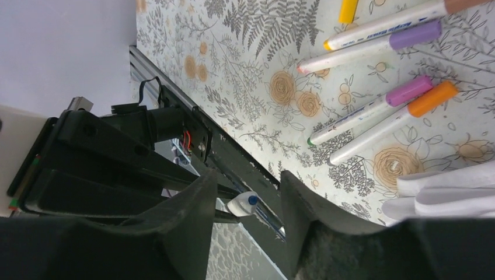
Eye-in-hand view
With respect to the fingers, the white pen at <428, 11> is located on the right.
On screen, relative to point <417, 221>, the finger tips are higher.
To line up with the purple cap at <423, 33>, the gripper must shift right.
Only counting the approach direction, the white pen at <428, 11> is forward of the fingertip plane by 9.7 centimetres.
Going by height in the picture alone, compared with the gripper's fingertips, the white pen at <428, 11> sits higher.
